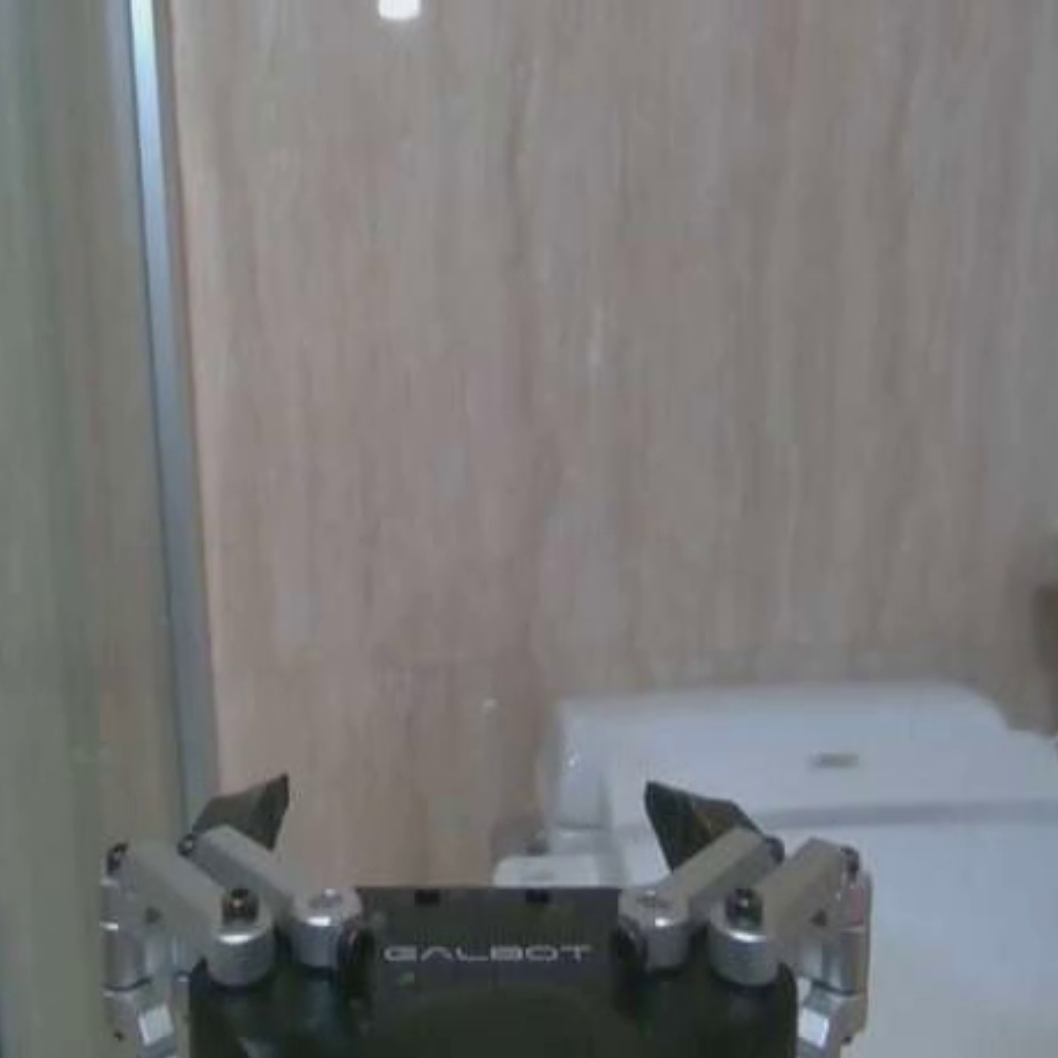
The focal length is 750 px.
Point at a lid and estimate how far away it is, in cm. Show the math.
Pixel: (857, 751)
Opposite edges: (544, 766), (1053, 747)
Apparent size = √((1053 − 544)² + (766 − 747)²) = 509 px
Physical size ≈ 43.3 cm
Distance = focal length × physical size ÷ apparent size = 750 × 43.3 ÷ 509 = 63.8 cm
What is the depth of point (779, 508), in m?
0.836
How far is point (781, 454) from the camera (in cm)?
82.8
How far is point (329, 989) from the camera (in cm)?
12.9
